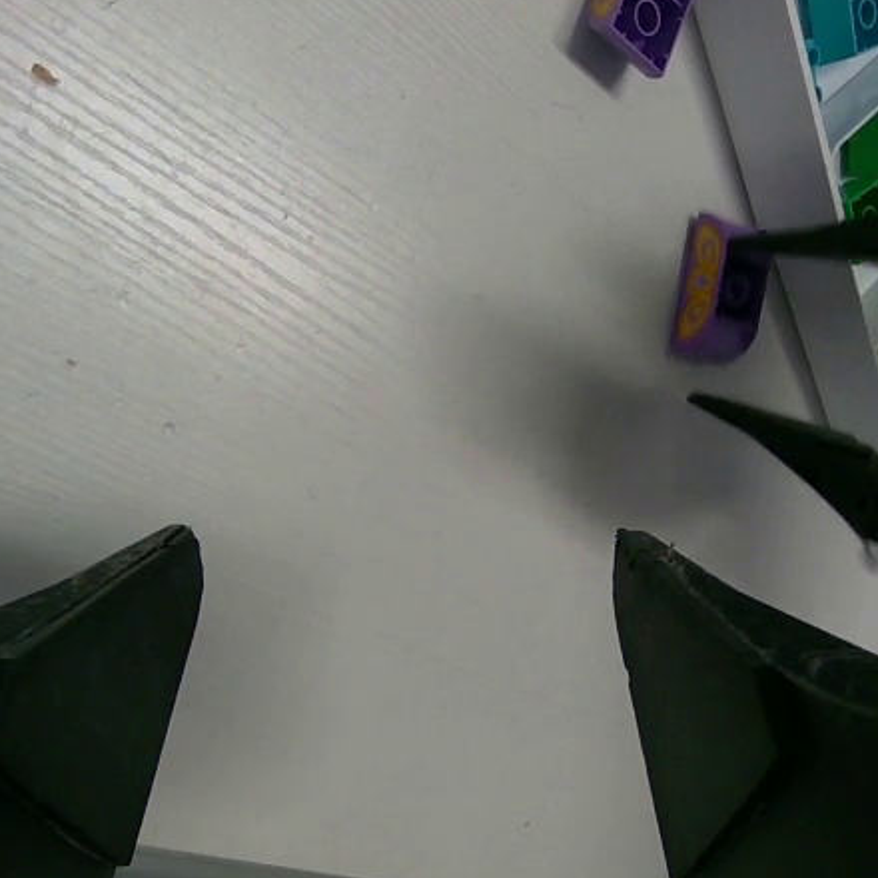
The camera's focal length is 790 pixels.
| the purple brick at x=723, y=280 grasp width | 36 mm |
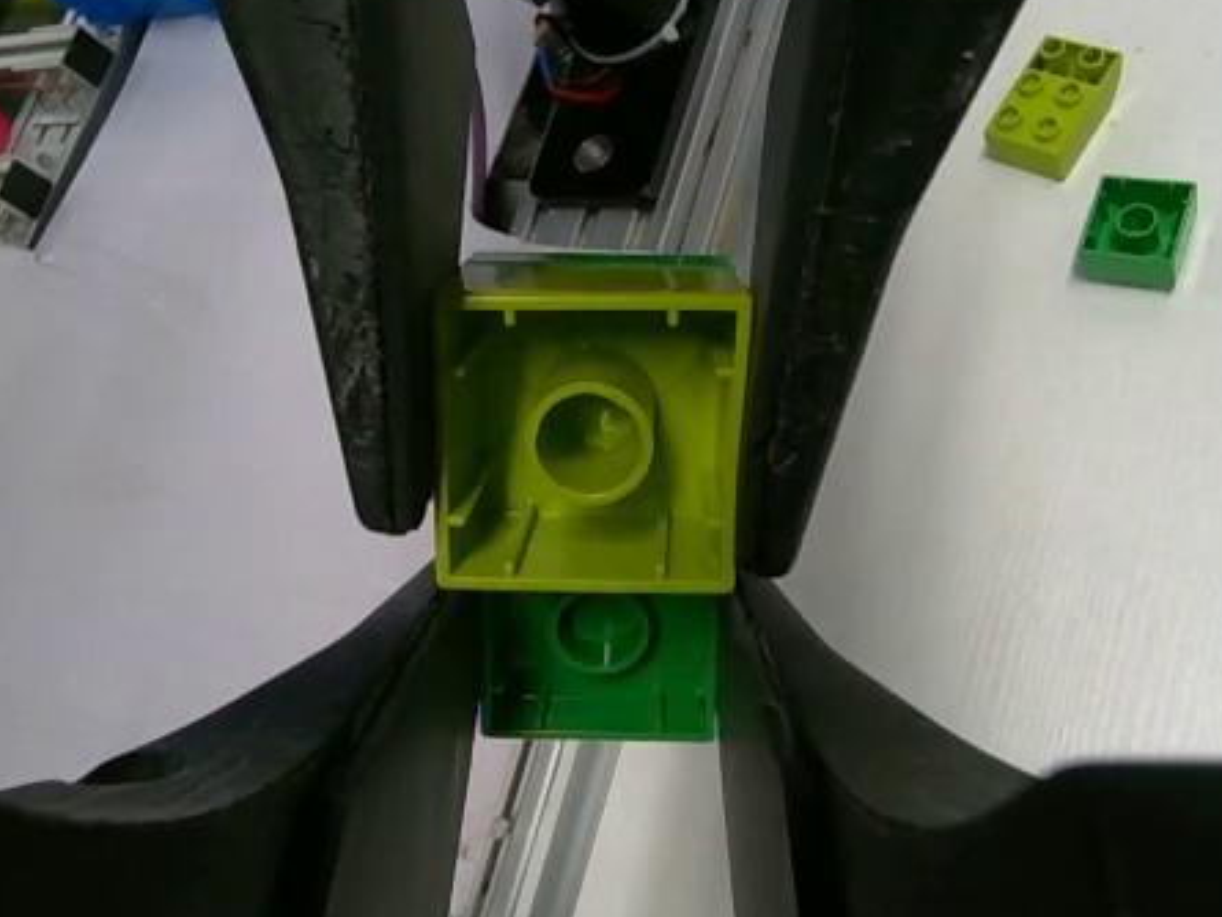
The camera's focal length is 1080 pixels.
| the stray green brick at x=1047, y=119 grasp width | 36 mm |
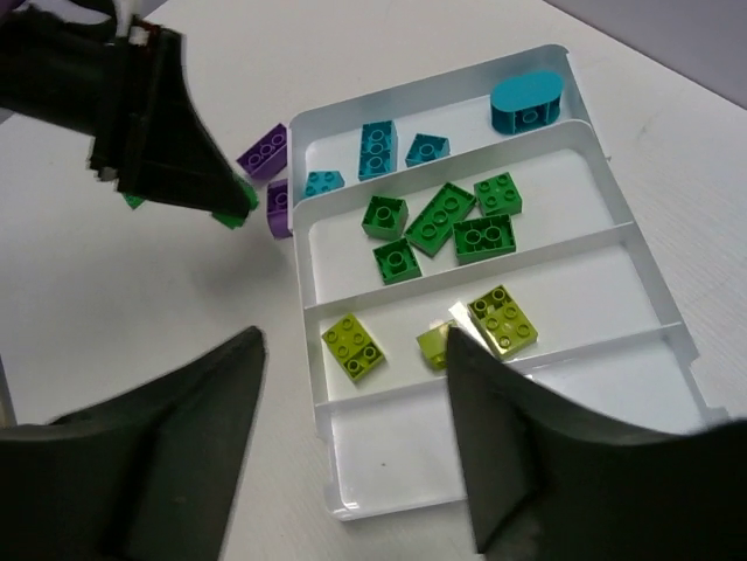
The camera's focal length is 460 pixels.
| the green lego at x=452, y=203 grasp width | 30 mm |
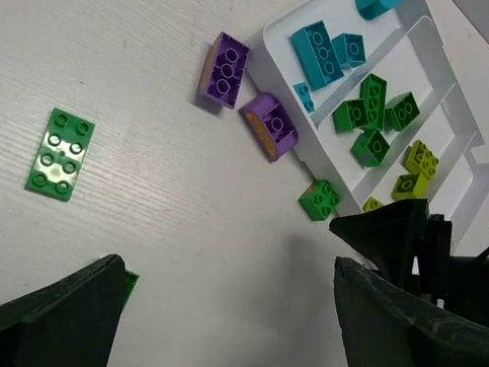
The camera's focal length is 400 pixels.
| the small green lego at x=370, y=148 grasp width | 40 mm |
